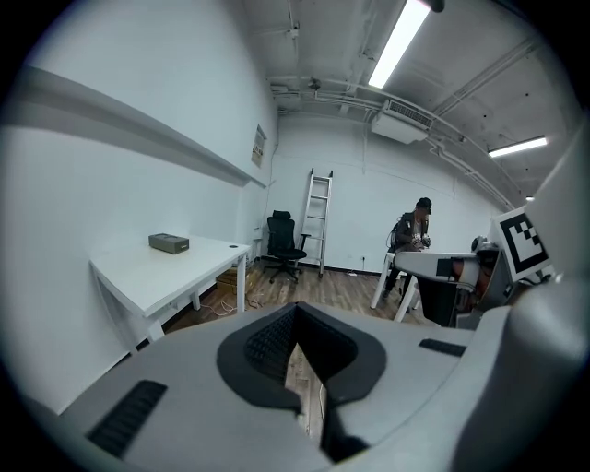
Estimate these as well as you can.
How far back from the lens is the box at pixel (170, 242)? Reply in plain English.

The camera is separated from the box at pixel (170, 242) by 2.0 ft.

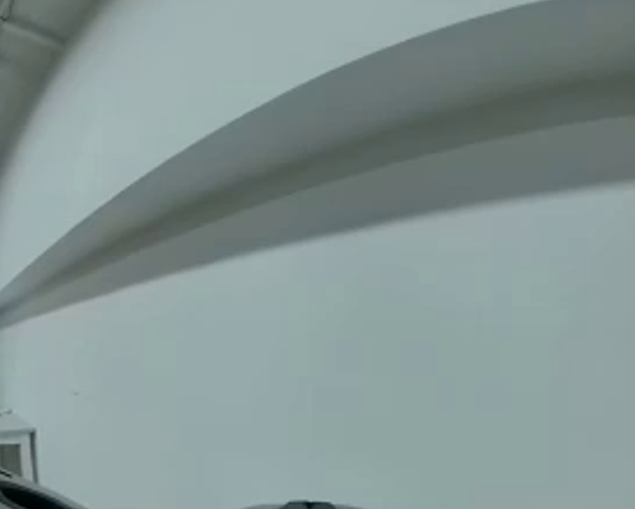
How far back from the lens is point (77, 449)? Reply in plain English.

The camera is separated from point (77, 449) by 3.3 ft.

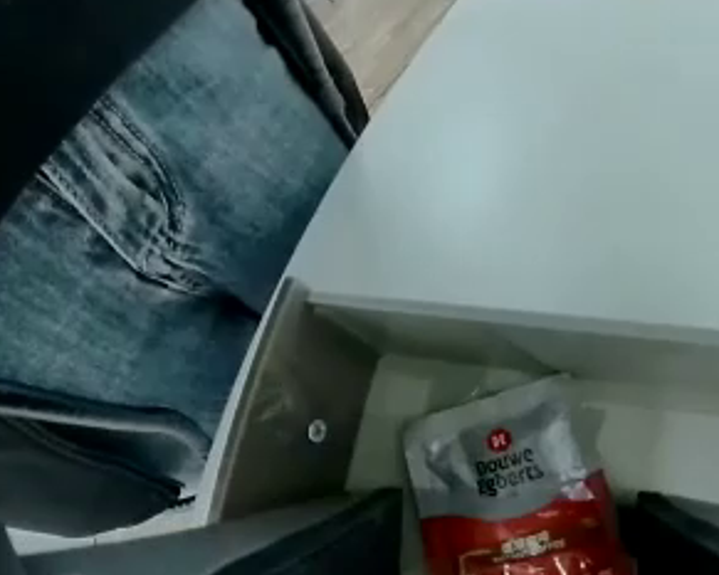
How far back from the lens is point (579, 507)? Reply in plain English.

The camera is separated from point (579, 507) by 0.3 ft.

